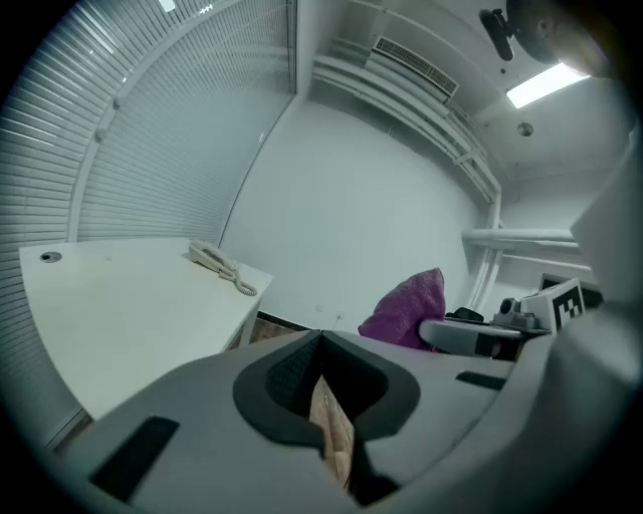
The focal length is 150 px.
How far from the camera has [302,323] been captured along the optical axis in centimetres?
167.2

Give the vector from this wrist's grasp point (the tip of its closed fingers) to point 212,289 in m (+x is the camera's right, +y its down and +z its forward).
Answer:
(-0.351, 0.052, 0.309)

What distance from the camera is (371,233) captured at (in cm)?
158.3

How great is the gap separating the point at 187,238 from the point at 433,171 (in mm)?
2722

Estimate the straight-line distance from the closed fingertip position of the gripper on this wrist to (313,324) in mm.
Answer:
1748

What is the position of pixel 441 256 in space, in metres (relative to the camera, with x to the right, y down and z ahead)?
(1.653, -0.004, 1.742)

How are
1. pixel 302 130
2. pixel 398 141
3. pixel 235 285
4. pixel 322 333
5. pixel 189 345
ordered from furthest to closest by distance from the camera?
pixel 398 141 → pixel 302 130 → pixel 235 285 → pixel 189 345 → pixel 322 333

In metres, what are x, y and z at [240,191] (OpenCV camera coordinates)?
(-0.745, -0.617, 1.262)

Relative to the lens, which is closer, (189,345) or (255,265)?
(189,345)

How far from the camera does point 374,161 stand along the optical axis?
1484mm

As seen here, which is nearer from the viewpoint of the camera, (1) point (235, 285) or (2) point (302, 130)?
(1) point (235, 285)

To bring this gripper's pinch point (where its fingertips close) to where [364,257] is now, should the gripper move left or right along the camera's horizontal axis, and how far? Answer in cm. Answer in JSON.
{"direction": "right", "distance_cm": 47.2}

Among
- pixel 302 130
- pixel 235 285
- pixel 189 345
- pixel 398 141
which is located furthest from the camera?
pixel 398 141

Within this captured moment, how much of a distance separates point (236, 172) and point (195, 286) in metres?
1.044

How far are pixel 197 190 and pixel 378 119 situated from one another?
2.087 metres

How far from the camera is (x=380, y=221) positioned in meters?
1.578

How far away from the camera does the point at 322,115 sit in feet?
4.461

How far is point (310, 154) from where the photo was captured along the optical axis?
137.6cm

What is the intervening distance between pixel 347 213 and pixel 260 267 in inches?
40.84

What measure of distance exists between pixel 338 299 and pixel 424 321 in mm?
1592

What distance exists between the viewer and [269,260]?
1.465 m

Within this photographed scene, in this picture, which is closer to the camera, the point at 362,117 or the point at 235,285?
the point at 235,285

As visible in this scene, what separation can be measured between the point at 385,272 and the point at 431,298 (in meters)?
1.670

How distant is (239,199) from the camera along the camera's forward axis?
1275 millimetres

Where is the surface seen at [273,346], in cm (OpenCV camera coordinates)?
(-2.6, 5.2, 7.7)

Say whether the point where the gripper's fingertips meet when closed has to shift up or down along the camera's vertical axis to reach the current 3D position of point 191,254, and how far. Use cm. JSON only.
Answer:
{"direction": "up", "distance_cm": 6.3}

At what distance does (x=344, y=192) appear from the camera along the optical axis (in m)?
1.483
